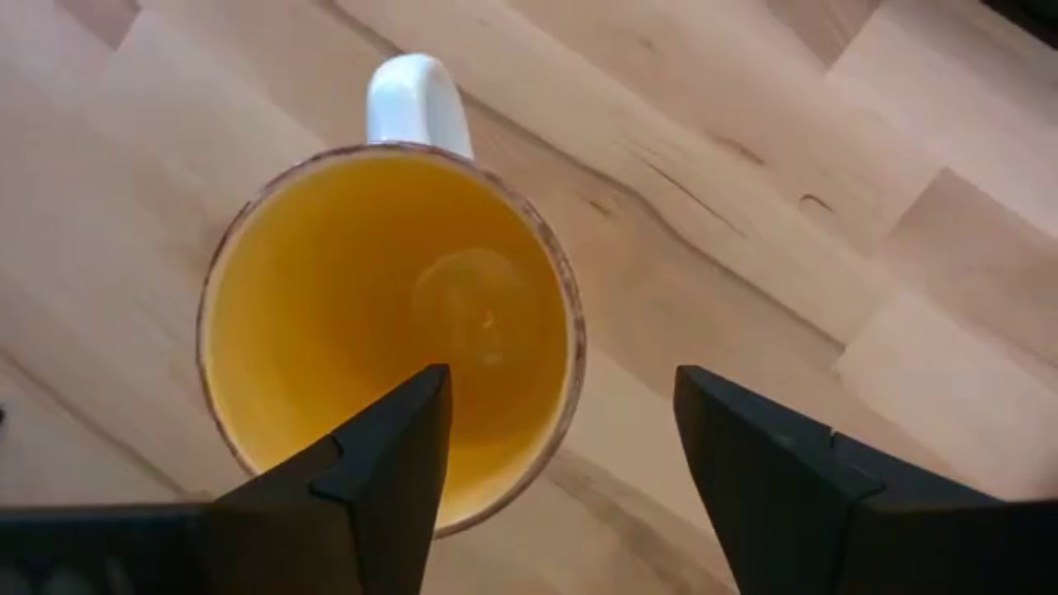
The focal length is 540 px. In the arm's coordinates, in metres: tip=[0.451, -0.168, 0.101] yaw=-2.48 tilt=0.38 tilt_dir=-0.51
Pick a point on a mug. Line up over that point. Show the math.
Mug: pixel (390, 270)
Spot straight below the gripper: (594, 342)
Offset right in the picture ≈ -0.057 m
Offset up in the picture ≈ 0.026 m
Picture right, in the arm's axes = (cos(yaw), sin(yaw)) = (cos(-2.48), sin(-2.48)) = (-0.789, -0.614)
Picture up, in the arm's axes = (-sin(yaw), cos(yaw)) = (0.614, -0.789)
Move = offset right × picture right + offset up × picture up = -0.057 × (-0.789, -0.614) + 0.026 × (0.614, -0.789) = (0.061, 0.014) m
Target = tip + move = (0.451, -0.168) + (0.061, 0.014) = (0.512, -0.154) m
Length of the move = √(0.061² + 0.014²) = 0.063 m
Lined up before moving (within 0.02 m)? 0.063 ≥ 0.02, so no
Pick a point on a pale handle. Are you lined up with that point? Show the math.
Pale handle: pixel (417, 114)
Spot straight below the gripper: (594, 342)
Offset right in the picture ≈ -0.039 m
Offset up in the picture ≈ 0.062 m
Picture right, in the arm's axes = (cos(yaw), sin(yaw)) = (cos(-2.48), sin(-2.48)) = (-0.789, -0.614)
Picture up, in the arm's axes = (-sin(yaw), cos(yaw)) = (0.614, -0.789)
Move = offset right × picture right + offset up × picture up = -0.039 × (-0.789, -0.614) + 0.062 × (0.614, -0.789) = (0.069, -0.025) m
Target = tip + move = (0.451, -0.168) + (0.069, -0.025) = (0.520, -0.193) m
Length of the move = √(0.069² + (-0.025)²) = 0.073 m
Lined up (within 0.02 m)? 0.073 ≥ 0.02, so no
